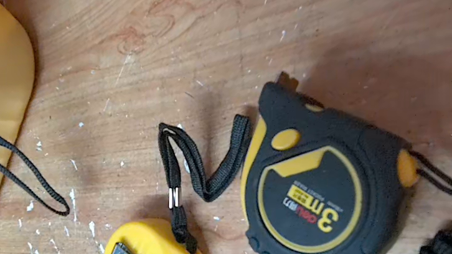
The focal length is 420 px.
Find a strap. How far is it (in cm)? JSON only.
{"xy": [208, 185], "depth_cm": 21.8}
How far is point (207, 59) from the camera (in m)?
0.22
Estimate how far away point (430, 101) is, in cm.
15.9
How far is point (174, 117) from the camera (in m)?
0.24
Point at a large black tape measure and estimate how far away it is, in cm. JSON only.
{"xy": [329, 180], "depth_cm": 15.0}
